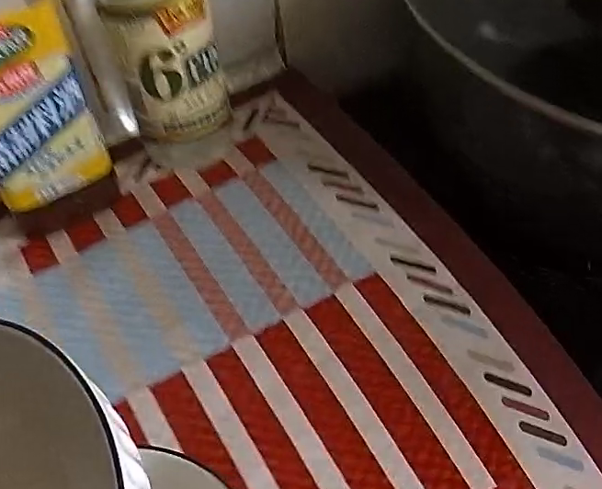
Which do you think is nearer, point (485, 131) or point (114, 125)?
point (485, 131)

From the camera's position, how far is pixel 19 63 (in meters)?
0.338

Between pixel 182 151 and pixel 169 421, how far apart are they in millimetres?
185

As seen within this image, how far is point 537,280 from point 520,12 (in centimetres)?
16.9

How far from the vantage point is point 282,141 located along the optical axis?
18.79 inches

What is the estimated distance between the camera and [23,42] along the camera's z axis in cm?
33.2

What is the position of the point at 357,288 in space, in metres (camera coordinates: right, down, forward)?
(0.033, 0.024, 0.397)

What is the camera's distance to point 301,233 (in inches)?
16.66

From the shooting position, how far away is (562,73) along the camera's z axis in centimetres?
36.8

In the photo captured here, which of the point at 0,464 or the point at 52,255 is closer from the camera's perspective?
the point at 0,464

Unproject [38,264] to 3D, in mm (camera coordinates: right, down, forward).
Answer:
(-164, 10, 413)

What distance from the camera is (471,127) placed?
39.5 centimetres

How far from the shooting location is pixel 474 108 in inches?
15.05

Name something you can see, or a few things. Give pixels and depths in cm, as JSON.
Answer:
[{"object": "lidded dark pan", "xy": [586, 64], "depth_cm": 36.9}]

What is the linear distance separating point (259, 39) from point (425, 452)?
0.321m

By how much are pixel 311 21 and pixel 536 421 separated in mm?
333

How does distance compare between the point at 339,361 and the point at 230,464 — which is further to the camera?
the point at 339,361

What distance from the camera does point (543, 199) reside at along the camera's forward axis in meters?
0.392
